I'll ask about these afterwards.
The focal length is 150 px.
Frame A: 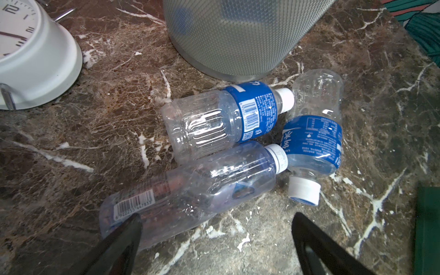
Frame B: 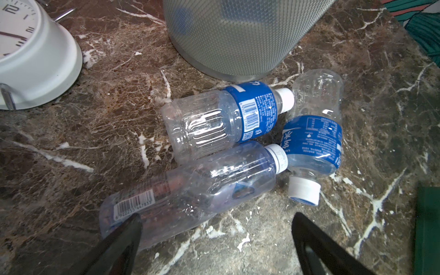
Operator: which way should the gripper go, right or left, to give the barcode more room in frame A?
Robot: right
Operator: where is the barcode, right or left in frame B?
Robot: left
